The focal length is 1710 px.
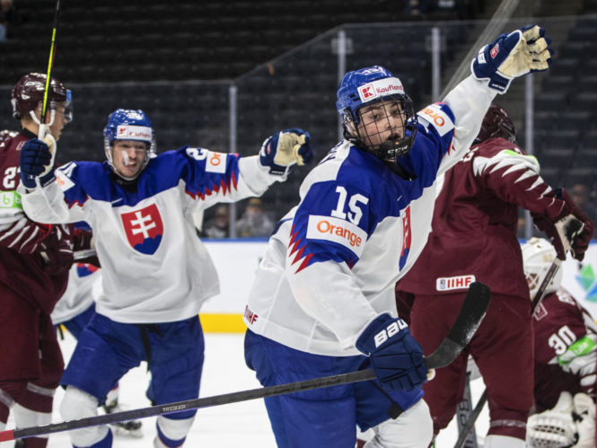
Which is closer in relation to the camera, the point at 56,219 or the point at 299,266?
the point at 299,266

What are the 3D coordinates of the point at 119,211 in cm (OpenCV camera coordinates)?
(-55, -4, 529)

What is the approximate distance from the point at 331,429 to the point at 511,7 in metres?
8.07

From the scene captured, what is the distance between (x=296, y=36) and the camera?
18.2m

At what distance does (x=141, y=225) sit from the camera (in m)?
5.28

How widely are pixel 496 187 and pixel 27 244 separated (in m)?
1.53

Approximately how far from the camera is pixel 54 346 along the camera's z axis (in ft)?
19.1

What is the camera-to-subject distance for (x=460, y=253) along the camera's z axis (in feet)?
17.0

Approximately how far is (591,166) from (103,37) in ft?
29.6

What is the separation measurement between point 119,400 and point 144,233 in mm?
2870

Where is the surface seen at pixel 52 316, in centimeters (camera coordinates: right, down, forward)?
(-99, 37, 687)

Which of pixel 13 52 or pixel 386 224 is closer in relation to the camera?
pixel 386 224

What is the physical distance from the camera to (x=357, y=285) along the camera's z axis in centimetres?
359

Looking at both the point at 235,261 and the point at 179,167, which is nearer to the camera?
the point at 179,167

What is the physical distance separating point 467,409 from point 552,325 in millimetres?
412

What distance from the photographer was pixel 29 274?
5565 mm

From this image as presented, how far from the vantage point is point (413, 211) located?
3910mm

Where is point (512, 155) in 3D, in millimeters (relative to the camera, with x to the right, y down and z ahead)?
(621, -198, 4976)

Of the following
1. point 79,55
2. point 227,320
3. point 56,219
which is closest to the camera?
point 56,219

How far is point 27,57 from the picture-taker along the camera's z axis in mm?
18842

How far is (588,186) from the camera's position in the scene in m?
11.3

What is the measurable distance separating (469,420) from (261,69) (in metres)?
7.69

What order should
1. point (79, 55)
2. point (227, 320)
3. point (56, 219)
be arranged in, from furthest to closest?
point (79, 55) → point (227, 320) → point (56, 219)
